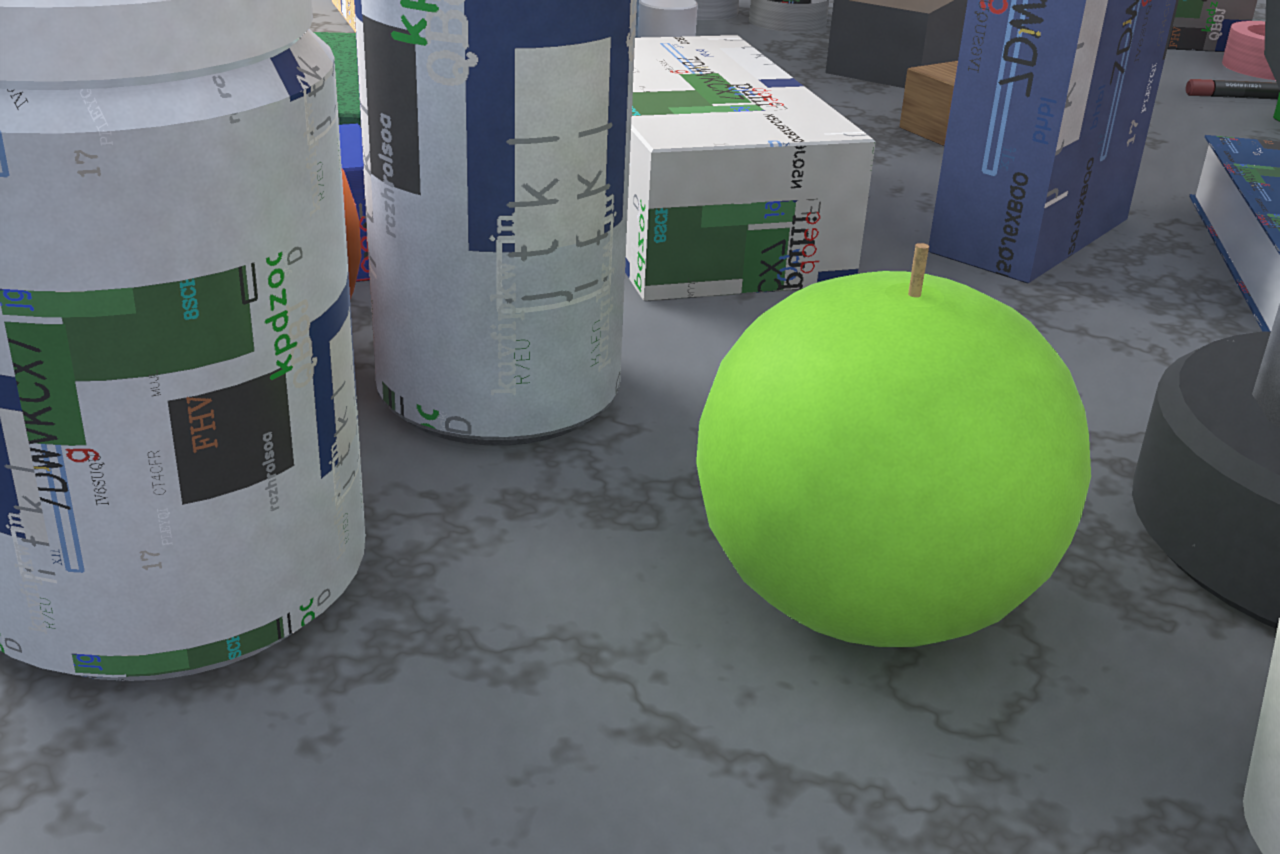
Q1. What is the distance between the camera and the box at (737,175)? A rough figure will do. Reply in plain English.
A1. That's 0.42 m.

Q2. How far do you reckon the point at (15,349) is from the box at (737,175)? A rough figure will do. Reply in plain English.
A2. I'd say 0.24 m.

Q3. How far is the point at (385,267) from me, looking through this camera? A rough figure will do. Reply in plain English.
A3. Looks like 0.34 m.

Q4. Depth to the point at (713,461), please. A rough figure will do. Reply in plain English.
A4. It's roughly 0.27 m from the lens.

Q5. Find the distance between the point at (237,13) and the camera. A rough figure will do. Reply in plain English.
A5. Roughly 0.22 m.

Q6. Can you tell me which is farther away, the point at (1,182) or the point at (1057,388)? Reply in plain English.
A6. The farther one is the point at (1057,388).

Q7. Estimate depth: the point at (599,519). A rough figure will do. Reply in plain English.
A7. Maybe 0.33 m.

